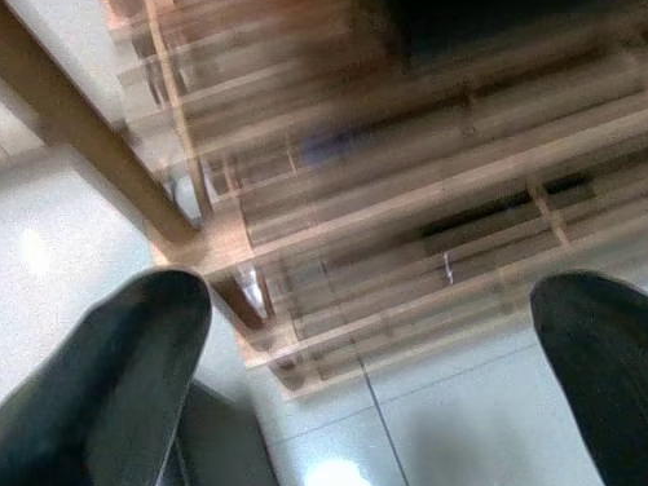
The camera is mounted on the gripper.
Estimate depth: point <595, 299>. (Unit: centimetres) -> 8.1 cm
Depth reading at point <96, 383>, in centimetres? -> 6.4 cm
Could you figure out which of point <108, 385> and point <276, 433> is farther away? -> Point <276, 433>
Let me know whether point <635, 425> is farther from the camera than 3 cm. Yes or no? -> Yes
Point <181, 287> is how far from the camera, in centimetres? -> 8.9 cm
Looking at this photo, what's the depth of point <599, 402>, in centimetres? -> 8.1 cm
